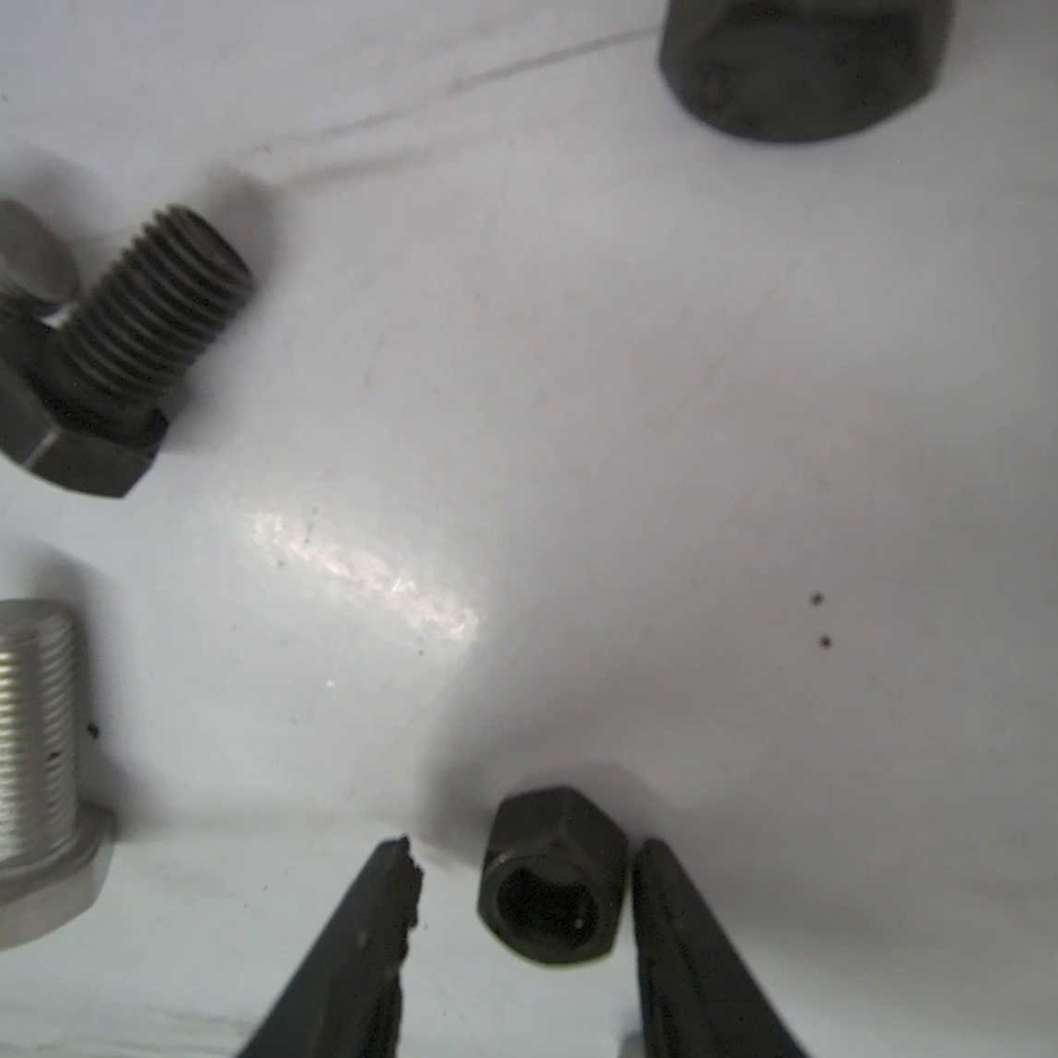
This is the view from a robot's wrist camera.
[INFO] true width of the black nut near (560, 849): 2.0 cm
[INFO] 3D distance between the black nut near (560, 849) and the long silver screw near (19, 872): 8.9 cm
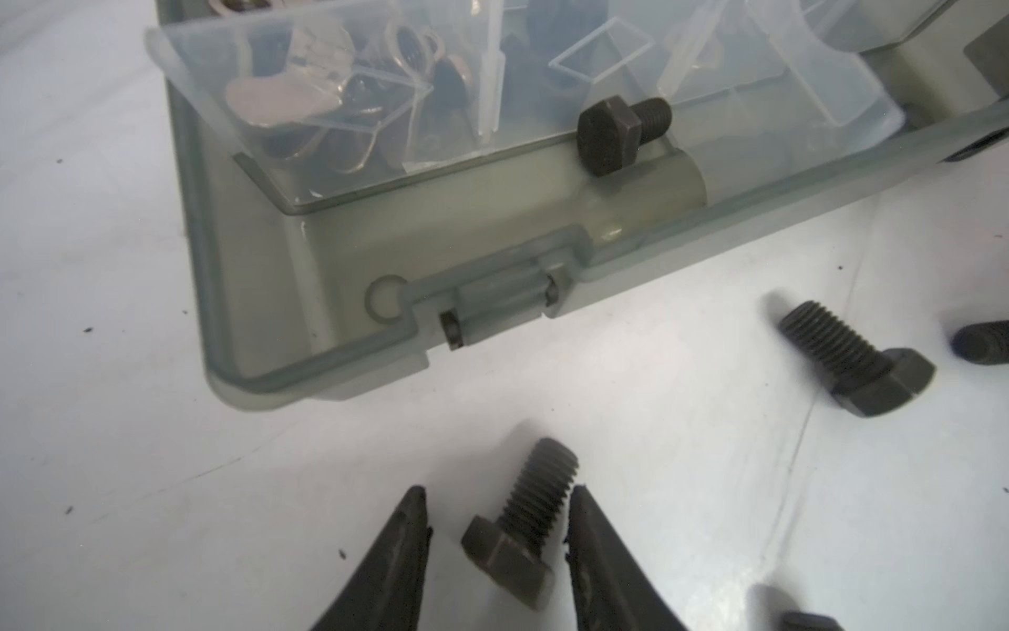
[INFO] true width of the threaded shank near (534, 505): 1.3 cm
[INFO] 3D distance between the short black hex-head screw near (618, 125) and the threaded shank near (534, 505): 11.0 cm
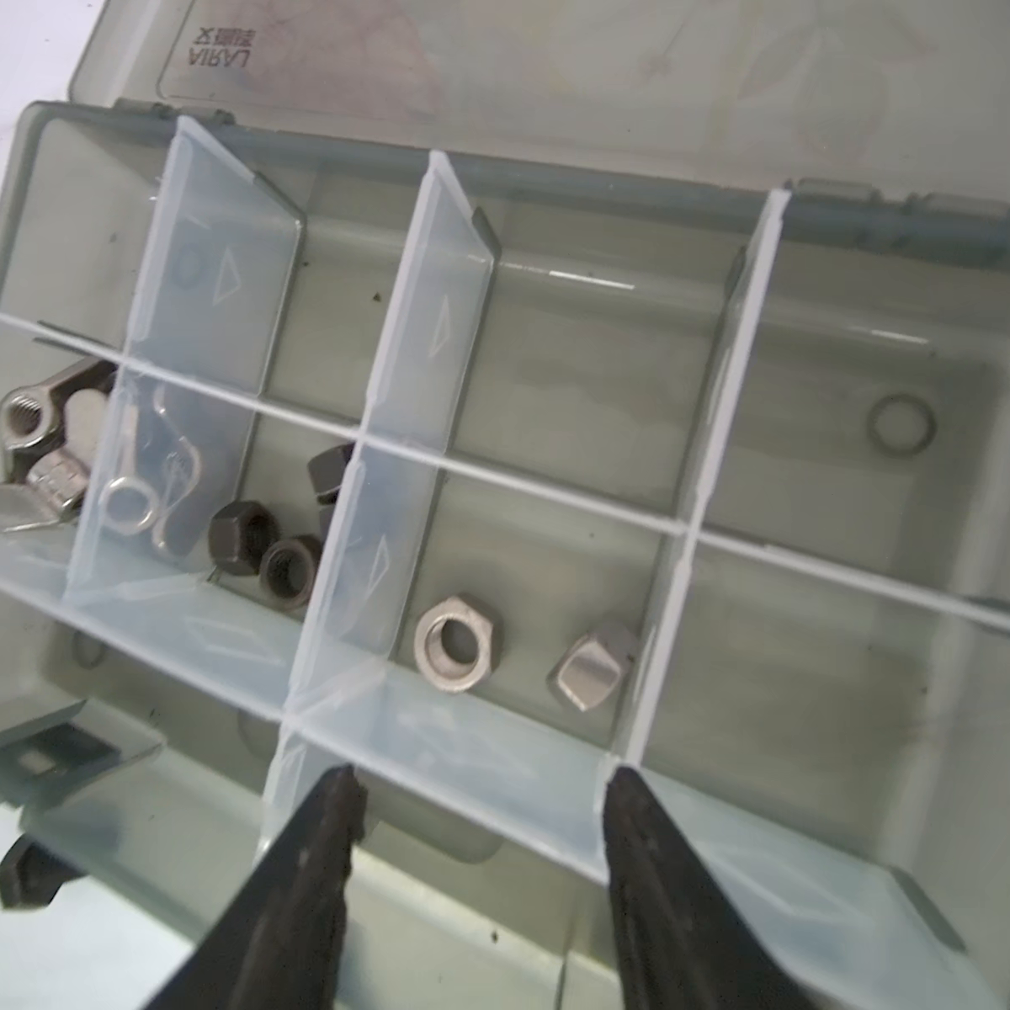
[INFO] true width of the silver nut near (453, 675): 2.5 cm
